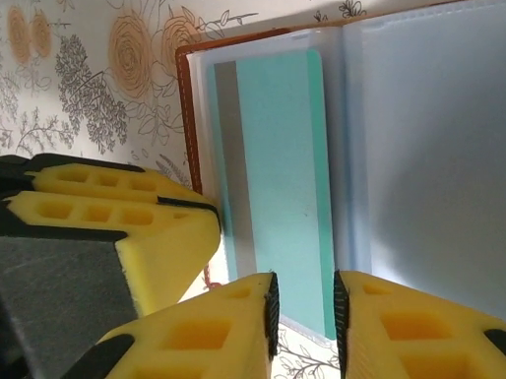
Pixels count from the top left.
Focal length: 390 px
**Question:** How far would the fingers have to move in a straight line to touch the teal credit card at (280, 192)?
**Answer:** approx 3.5 cm

